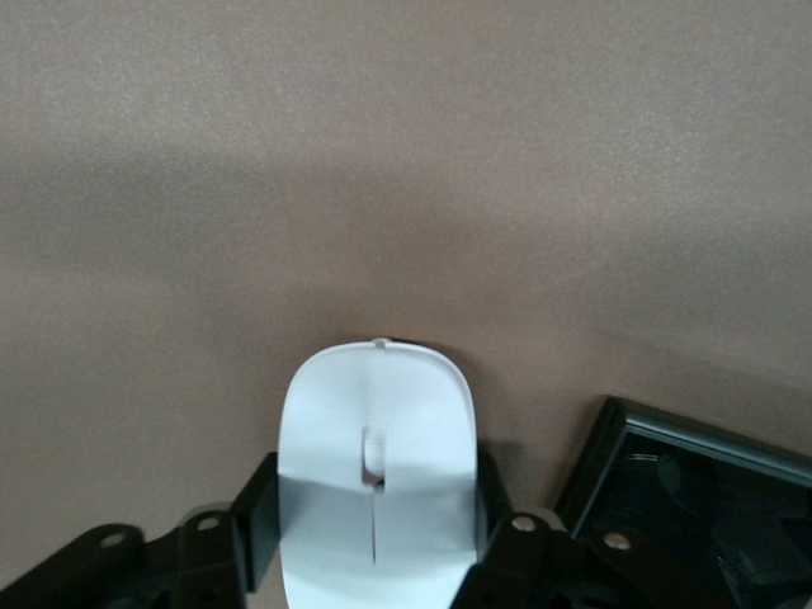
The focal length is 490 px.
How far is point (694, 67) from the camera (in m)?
0.12
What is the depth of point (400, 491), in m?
0.13
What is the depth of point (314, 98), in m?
0.13
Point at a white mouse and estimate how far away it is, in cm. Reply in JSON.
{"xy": [378, 428], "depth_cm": 12.9}
